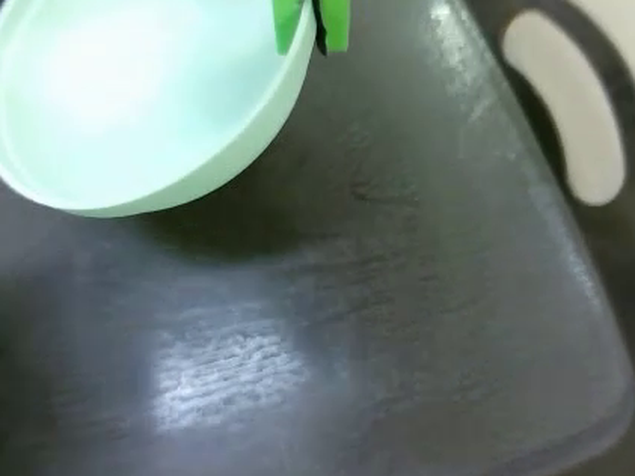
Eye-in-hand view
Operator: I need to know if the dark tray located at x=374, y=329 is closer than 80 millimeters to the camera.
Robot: no
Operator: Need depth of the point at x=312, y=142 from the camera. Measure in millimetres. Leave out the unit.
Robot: 203
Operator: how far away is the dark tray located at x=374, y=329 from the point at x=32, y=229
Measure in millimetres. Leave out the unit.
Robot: 147
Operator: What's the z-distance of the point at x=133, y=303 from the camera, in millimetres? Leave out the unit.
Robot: 194
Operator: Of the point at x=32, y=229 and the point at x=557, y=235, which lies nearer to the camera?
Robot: point at x=557, y=235
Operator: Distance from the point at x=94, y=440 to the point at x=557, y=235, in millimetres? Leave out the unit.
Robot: 183
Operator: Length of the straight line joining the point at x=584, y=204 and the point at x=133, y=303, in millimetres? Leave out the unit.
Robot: 168
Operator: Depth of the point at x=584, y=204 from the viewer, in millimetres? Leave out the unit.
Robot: 180
